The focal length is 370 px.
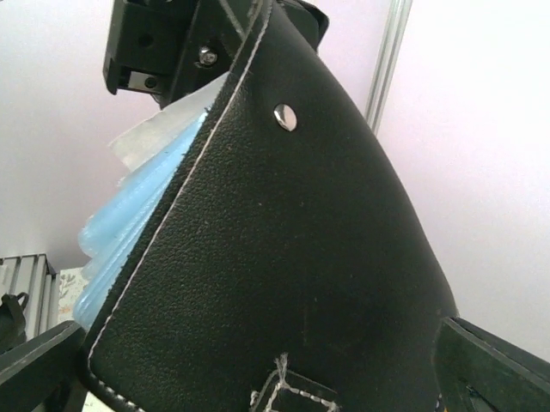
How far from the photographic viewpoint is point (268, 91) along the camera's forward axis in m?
0.092

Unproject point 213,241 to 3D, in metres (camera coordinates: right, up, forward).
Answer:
(-0.015, -0.008, 0.087)

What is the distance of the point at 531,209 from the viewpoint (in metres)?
0.600

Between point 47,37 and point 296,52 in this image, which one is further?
point 47,37

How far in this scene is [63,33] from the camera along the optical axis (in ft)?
1.856

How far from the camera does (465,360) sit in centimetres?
8.5

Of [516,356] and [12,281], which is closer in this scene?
[516,356]

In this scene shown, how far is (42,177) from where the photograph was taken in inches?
25.70

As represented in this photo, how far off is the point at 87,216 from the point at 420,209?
693mm

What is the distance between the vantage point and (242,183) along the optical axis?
0.091 metres

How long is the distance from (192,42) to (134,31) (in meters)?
0.025

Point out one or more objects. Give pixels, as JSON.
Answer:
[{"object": "pale blue pockets", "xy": [134, 223]}, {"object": "whitish sheet", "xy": [167, 121]}]

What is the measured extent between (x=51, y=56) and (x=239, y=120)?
63.6cm

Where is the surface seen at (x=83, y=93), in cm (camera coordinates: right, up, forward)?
(-32.9, 19.3, 61.8)

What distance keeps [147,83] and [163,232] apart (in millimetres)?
114

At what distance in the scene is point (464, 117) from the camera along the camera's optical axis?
69.2 centimetres

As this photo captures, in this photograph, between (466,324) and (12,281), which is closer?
(466,324)

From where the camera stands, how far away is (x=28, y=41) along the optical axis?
0.553 metres
